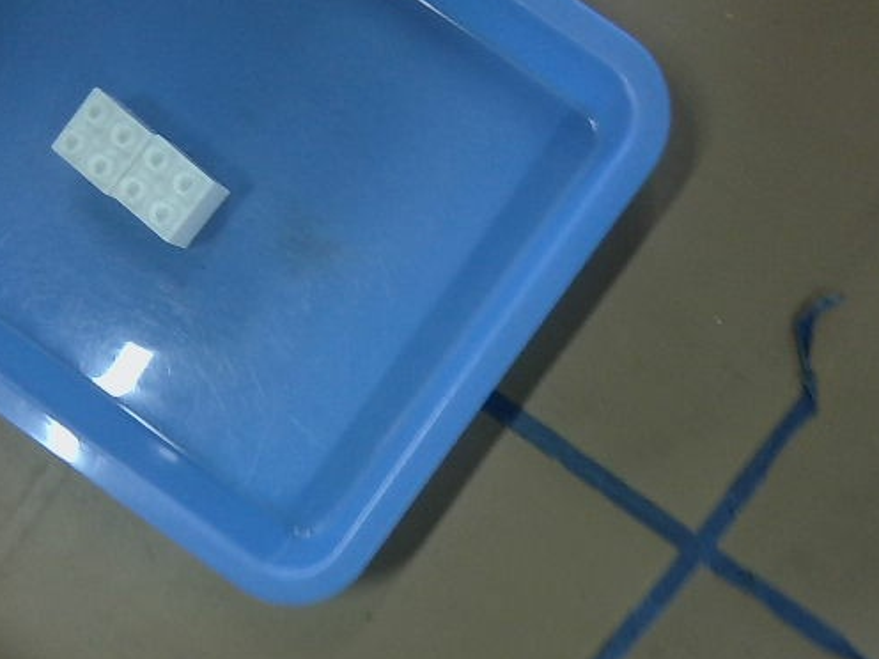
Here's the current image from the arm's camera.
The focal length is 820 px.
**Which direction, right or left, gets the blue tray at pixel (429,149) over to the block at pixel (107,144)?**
left

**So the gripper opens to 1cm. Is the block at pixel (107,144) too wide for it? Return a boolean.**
True

